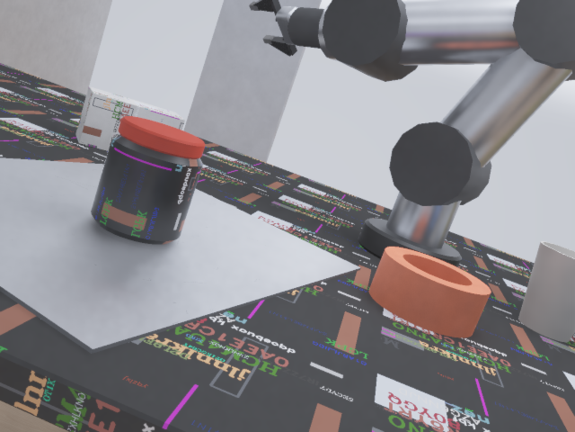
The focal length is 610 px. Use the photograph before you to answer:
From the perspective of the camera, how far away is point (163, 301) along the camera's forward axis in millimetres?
442

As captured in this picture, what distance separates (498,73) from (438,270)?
0.273 m

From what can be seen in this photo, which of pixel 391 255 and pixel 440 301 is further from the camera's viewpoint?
pixel 391 255

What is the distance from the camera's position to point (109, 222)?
536 mm

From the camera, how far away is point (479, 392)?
1.598 ft

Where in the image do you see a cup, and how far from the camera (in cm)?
[551, 293], 71.7 cm

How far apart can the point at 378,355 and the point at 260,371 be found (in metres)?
0.130

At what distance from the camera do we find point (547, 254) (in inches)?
28.44

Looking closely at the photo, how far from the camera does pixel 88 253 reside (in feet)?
1.573

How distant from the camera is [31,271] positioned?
41.4 centimetres

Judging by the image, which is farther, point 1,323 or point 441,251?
point 441,251

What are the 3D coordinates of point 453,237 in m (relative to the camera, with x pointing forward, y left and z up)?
(1.229, -0.332, -0.042)

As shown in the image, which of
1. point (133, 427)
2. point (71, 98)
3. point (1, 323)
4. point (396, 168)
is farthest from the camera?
point (71, 98)

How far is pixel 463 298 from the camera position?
1.939 feet

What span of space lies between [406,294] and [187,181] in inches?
9.40

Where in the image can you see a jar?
(147, 181)

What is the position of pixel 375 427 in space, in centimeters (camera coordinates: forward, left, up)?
(37.7, -5.4, -13.0)

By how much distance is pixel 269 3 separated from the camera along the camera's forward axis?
3.026 ft

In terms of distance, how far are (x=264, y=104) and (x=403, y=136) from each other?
4.844 ft
